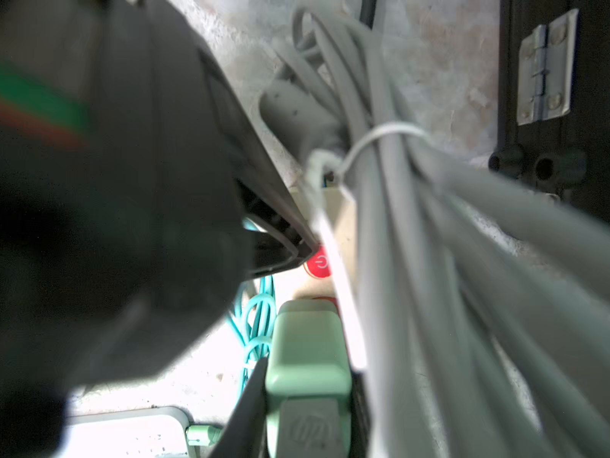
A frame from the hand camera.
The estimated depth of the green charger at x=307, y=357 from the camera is 79 millimetres.
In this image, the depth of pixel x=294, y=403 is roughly 72 millimetres.
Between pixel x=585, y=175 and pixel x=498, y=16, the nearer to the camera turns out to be pixel x=585, y=175.
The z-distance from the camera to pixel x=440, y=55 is 134 millimetres.
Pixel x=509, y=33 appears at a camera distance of 125 millimetres.
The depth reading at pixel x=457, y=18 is 131 millimetres.
